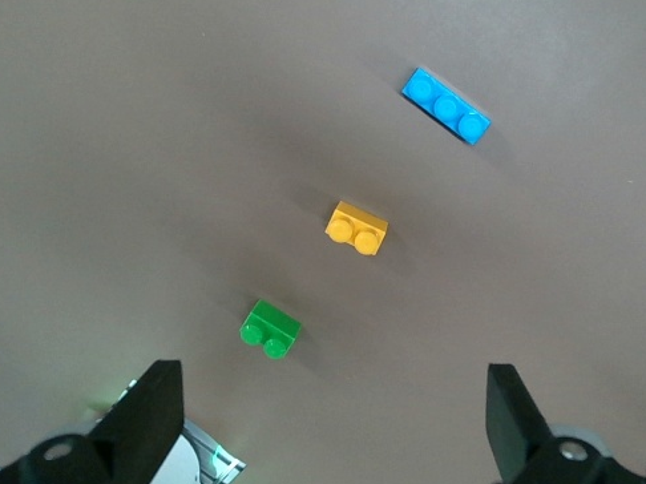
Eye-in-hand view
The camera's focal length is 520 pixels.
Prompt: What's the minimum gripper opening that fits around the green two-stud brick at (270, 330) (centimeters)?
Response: Looks like 6.5 cm.

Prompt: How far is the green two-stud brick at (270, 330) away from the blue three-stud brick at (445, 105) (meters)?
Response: It's about 0.332 m.

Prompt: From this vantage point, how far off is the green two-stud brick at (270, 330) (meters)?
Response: I'd estimate 0.611 m.

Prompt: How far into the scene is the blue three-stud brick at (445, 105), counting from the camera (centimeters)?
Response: Roughly 52.4 cm from the viewpoint.

